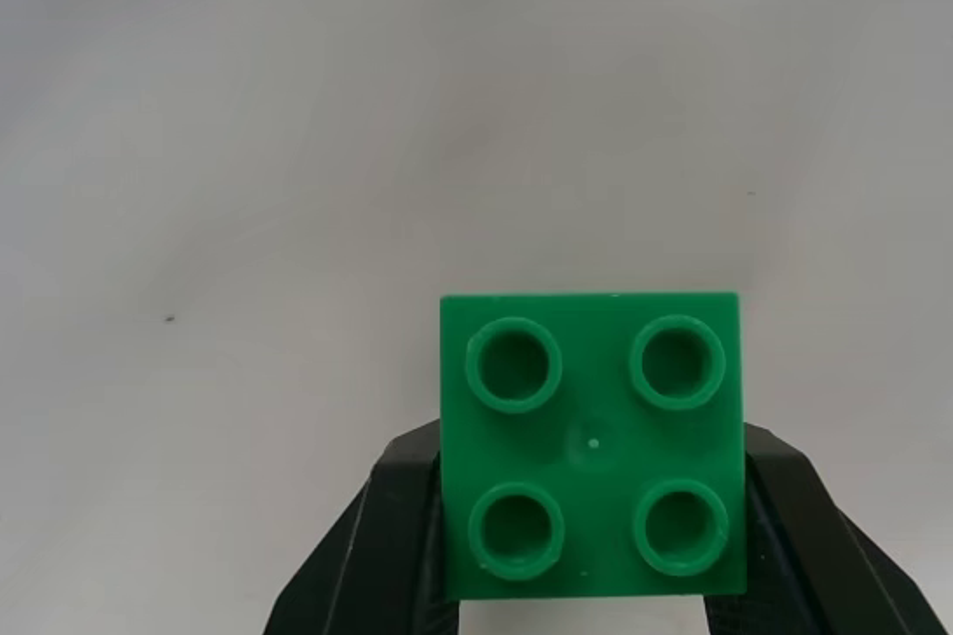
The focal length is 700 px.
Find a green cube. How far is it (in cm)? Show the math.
Pixel: (592, 463)
Edge pixels: (589, 295), (594, 595)
Span in pixels = √((594 - 589)² + (595 - 295)²) = 300 px
Physical span ≈ 3.2 cm
Depth = focal length · physical span / span in pixels = 700 · 3.2 / 300 = 7.5 cm
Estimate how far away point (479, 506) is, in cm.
7.2
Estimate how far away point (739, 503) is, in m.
0.074
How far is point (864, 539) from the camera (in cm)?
6.7
